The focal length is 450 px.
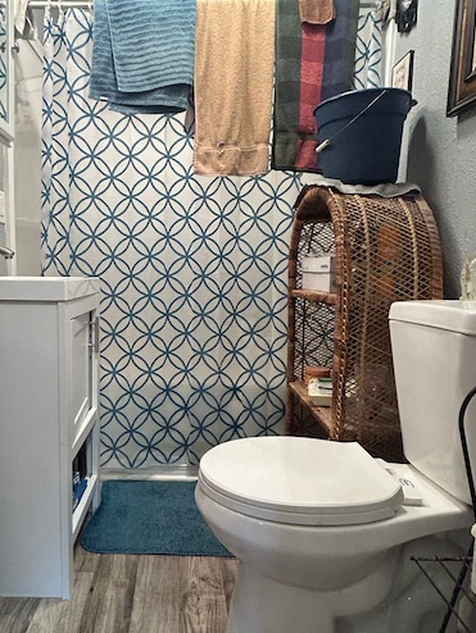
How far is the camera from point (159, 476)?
76.6 inches

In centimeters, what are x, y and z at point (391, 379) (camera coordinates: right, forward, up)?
(39, 124, -16)

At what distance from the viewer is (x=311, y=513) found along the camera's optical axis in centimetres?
81

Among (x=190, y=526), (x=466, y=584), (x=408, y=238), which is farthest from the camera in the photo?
(x=190, y=526)

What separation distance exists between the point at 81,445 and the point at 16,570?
1.18ft

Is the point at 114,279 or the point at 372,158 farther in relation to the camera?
the point at 114,279

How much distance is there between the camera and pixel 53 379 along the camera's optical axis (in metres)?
1.06

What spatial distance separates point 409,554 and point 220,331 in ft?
3.84

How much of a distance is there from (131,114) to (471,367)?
1493mm

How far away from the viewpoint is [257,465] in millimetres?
956

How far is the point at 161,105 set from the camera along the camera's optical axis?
5.47 ft

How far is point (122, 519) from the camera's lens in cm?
155

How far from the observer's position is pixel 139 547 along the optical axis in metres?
1.39

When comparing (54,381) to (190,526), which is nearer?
(54,381)

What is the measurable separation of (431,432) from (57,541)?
0.92m

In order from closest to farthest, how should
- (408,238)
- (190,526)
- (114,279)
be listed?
(408,238)
(190,526)
(114,279)

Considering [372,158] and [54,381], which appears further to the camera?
[372,158]

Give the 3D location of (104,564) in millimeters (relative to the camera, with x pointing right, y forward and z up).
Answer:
(-398, 1286, -730)

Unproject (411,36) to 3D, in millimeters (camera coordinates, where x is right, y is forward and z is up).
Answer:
(525, 1499, 875)

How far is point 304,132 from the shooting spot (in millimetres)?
1701

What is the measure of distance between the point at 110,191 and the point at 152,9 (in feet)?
2.18

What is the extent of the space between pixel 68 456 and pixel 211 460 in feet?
1.32

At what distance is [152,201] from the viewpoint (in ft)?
6.05
